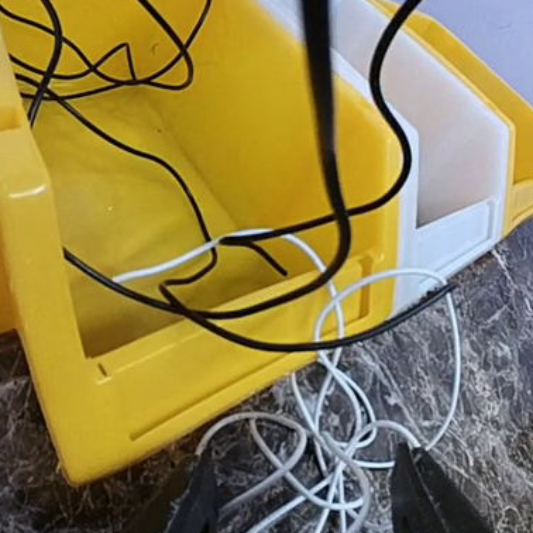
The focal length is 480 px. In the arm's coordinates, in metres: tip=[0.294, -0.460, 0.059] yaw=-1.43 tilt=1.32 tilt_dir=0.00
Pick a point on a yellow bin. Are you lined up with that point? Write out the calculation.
Yellow bin: pixel (129, 377)
Where the gripper would land if lowered straight down: (226, 517)
Gap right in the image ≈ -0.040 m
Gap up in the image ≈ 0.014 m
Image right, in the arm's axes = (cos(yaw), sin(yaw)) = (cos(-1.43), sin(-1.43)) = (0.140, -0.990)
Image up, in the arm's axes = (-sin(yaw), cos(yaw)) = (0.990, 0.140)
Move = gap right · image right + gap up · image up = -0.040 · (0.140, -0.990) + 0.014 · (0.990, 0.140) = (0.008, 0.042) m
New position = tip + move = (0.294, -0.460) + (0.008, 0.042) = (0.302, -0.418) m
Length of the move = √(0.008² + 0.042²) = 0.043 m
Lined up (within 0.02 m)? 0.043 ≥ 0.02, so no
